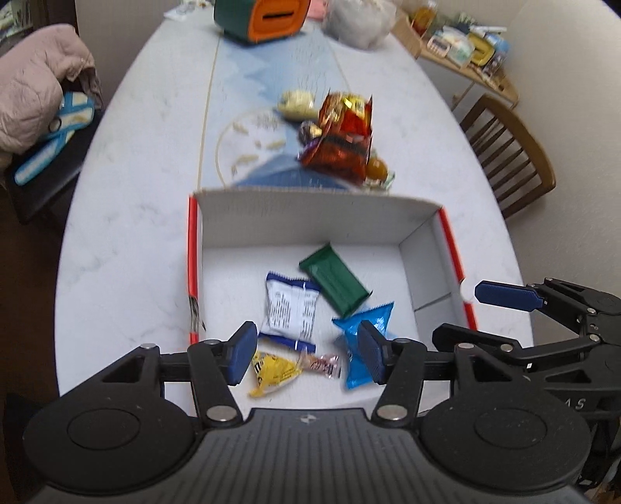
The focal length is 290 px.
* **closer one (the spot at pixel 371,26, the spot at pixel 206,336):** The spot at pixel 206,336
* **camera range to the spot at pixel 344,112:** 43.7 centimeters
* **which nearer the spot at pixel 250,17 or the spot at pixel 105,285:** The spot at pixel 105,285
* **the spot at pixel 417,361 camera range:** 8.5 centimeters
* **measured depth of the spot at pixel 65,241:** 28.3 centimeters
